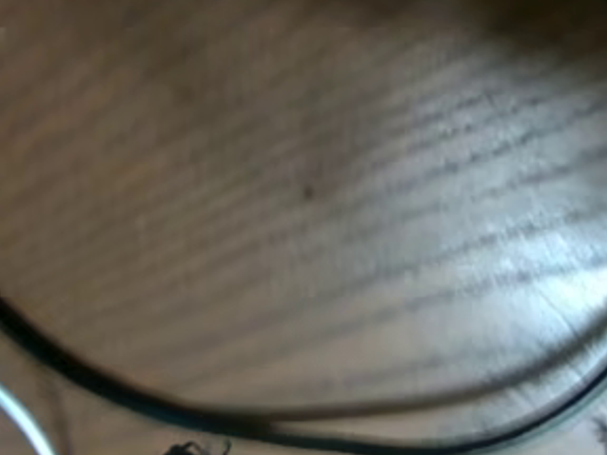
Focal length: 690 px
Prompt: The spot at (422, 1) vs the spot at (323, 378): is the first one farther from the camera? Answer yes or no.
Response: no

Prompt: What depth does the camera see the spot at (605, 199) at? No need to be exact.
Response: About 111 millimetres.

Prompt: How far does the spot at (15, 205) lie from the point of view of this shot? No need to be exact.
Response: The camera is 151 millimetres from the spot at (15, 205).

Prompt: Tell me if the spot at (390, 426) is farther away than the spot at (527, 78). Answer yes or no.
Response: yes

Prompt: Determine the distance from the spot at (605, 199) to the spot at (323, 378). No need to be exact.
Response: Looks like 71 millimetres.

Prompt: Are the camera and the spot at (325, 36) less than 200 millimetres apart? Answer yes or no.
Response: yes

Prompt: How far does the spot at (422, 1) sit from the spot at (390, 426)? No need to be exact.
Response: ~91 millimetres

